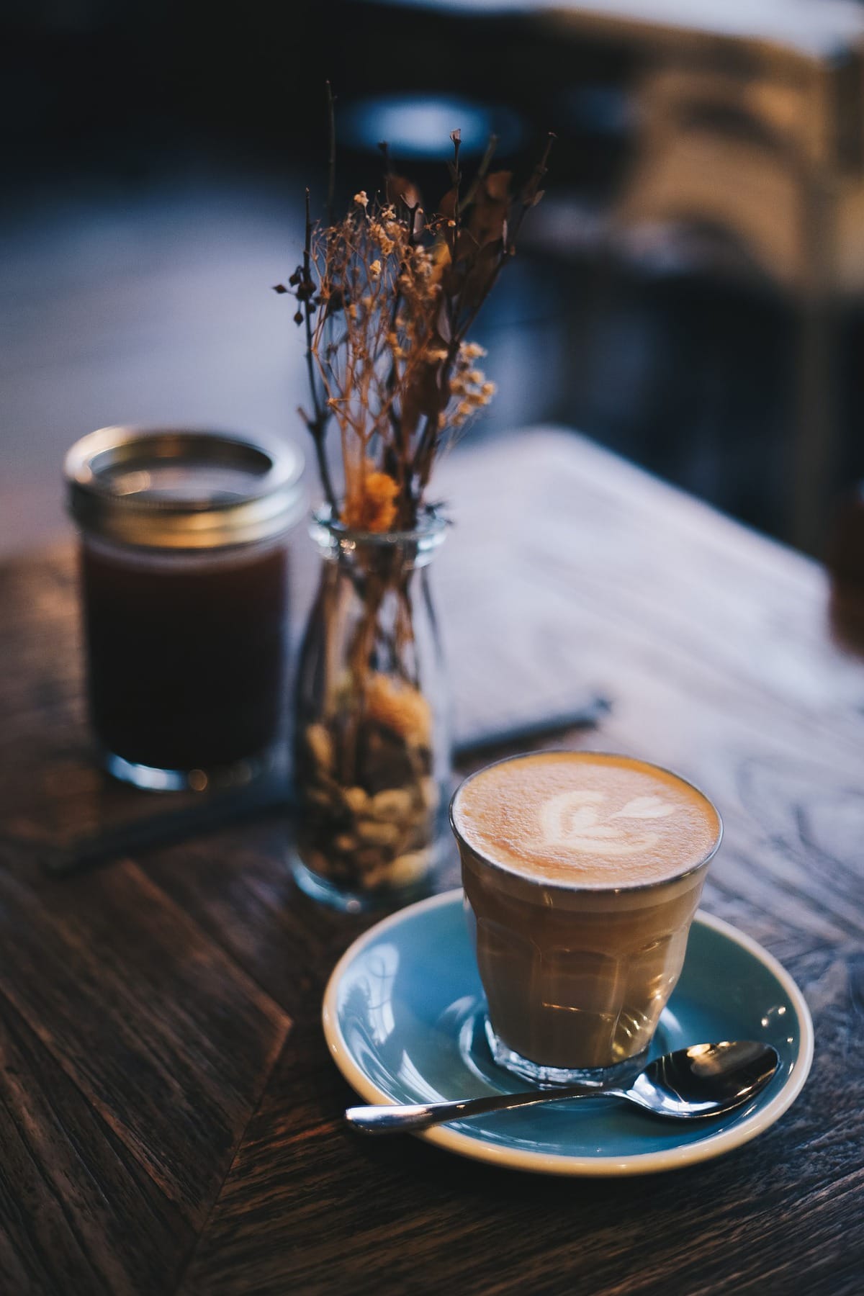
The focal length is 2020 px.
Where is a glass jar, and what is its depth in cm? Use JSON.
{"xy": [371, 721], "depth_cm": 68.2}
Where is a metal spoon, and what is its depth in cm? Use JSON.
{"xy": [651, 1090], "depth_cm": 58.3}
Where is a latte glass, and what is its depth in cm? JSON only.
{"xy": [575, 955], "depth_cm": 57.7}
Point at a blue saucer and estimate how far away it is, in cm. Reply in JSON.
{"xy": [451, 1058], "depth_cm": 60.4}
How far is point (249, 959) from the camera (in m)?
0.667
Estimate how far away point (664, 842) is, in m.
0.586
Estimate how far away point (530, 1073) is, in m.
0.600
